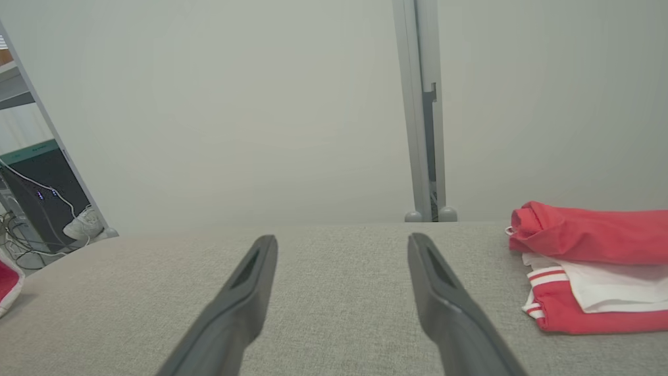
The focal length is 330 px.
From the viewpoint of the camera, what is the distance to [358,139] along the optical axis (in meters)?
0.67

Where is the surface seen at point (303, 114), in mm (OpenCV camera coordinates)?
(-63, -149, 684)

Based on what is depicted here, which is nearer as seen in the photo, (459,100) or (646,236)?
(646,236)

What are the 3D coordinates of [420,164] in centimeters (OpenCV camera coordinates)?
(17.6, -4.6, 66.1)

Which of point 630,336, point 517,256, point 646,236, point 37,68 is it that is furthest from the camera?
point 37,68

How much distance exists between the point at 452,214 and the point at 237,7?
0.59m

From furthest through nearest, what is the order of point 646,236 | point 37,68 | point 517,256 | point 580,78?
point 37,68 > point 580,78 > point 517,256 > point 646,236

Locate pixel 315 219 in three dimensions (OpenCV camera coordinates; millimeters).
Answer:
(-43, 76, 771)

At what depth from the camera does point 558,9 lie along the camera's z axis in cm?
50.9

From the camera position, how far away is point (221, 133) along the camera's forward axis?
0.75 m

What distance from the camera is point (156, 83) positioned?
751 mm

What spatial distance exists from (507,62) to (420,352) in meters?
0.52

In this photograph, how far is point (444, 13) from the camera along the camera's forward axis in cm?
56.0

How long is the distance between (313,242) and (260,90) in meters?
0.41

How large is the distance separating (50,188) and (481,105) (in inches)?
62.54

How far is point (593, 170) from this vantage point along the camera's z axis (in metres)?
0.57

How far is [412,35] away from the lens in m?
0.58

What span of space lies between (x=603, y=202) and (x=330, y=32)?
59.4cm

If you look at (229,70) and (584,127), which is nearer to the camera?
(584,127)

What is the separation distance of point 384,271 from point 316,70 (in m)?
0.46

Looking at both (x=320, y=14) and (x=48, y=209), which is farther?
(x=48, y=209)

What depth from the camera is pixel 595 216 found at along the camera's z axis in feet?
0.87

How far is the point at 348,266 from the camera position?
333 millimetres
